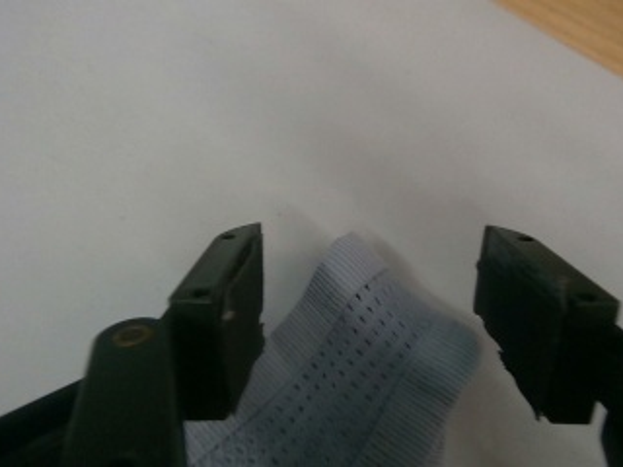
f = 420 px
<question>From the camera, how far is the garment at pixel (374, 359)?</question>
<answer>About 9.8 cm from the camera.</answer>
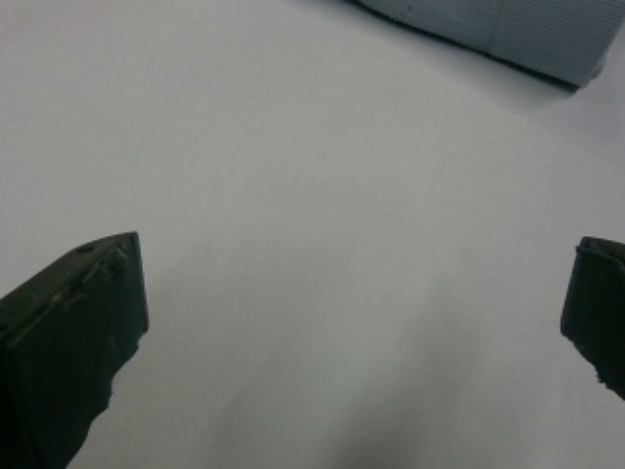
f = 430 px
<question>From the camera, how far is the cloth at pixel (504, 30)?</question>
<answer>About 23.0 cm from the camera.</answer>
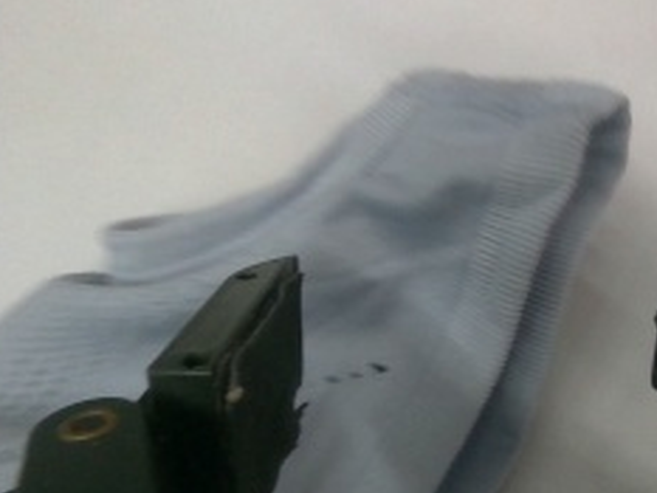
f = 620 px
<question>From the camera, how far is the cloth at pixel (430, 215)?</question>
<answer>About 14.3 cm from the camera.</answer>
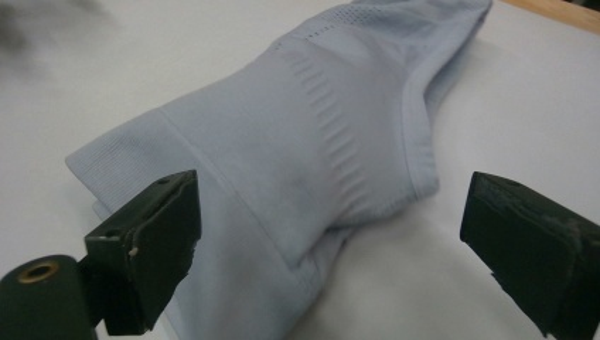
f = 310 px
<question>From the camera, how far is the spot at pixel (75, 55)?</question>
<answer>About 29.2 cm from the camera.</answer>
